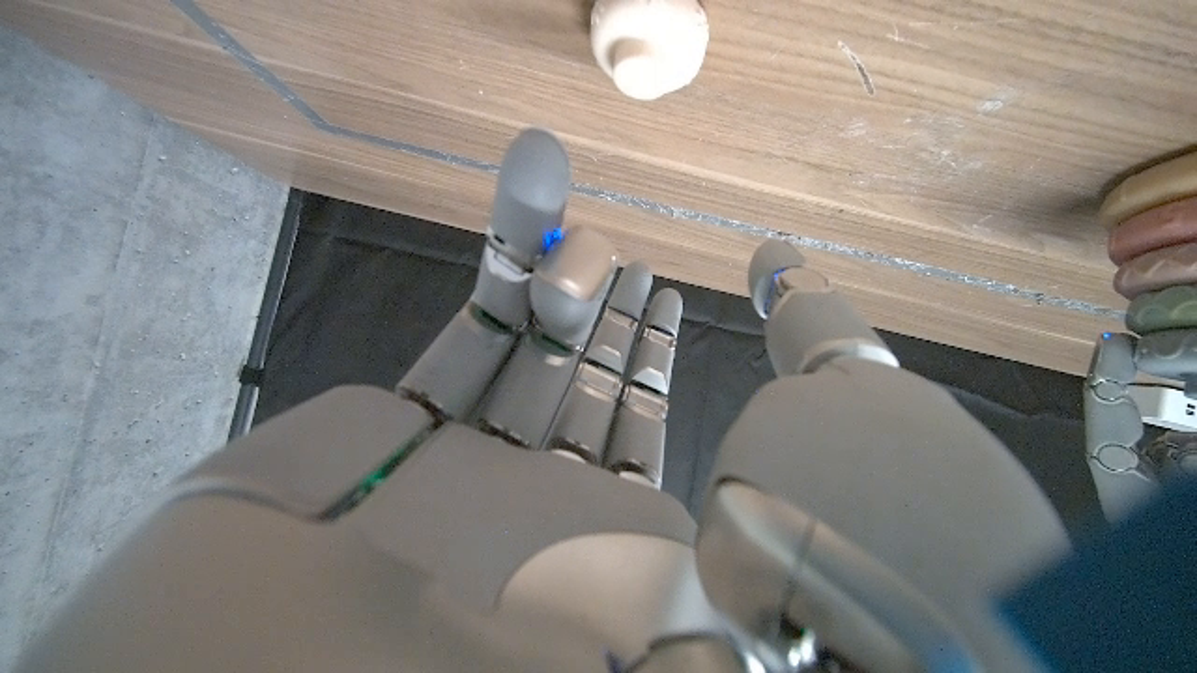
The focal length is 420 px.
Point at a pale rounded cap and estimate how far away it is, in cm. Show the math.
Location: (649, 34)
Edge pixels: (593, 50), (704, 50)
Size in the image = 704 - 593 = 111 px
Real size: about 4.6 cm
Depth = focal length * real size / size in the image = 420 * 4.6 / 111 = 17.4 cm
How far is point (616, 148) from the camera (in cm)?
28.9
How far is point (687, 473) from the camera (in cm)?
61.6
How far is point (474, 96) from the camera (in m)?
0.27
